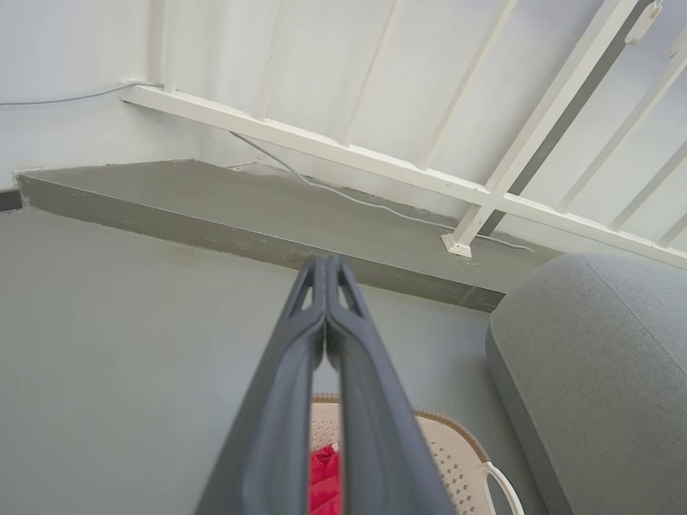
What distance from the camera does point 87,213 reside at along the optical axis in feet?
2.122

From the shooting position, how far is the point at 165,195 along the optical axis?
696 millimetres

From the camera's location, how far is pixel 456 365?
73.9cm

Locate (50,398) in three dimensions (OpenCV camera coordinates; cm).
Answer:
(-38.2, 18.7, 41.7)

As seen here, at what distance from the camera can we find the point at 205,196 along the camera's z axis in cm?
74.7

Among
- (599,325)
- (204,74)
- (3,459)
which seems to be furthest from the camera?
(204,74)

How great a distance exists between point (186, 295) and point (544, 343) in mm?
606

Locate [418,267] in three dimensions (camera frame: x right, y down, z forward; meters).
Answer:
(0.171, 0.021, 0.833)

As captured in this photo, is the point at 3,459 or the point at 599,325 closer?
the point at 3,459

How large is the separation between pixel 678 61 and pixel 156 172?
44.18 inches

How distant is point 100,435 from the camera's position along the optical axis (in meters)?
0.414

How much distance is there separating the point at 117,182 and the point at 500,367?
2.717 ft

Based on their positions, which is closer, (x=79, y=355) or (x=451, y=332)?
(x=79, y=355)

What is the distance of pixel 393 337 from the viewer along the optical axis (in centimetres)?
72.5

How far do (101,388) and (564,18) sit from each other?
1.176 meters

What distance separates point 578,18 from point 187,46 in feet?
2.892

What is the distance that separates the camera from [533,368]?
0.581 meters

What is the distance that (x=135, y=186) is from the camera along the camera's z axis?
0.686m

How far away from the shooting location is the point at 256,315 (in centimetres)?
64.8

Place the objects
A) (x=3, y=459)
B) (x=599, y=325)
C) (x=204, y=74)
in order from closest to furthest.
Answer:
(x=3, y=459), (x=599, y=325), (x=204, y=74)

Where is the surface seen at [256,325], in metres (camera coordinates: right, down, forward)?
(-0.159, 0.125, 0.631)

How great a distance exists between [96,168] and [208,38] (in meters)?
0.363

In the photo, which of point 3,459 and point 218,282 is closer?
point 3,459
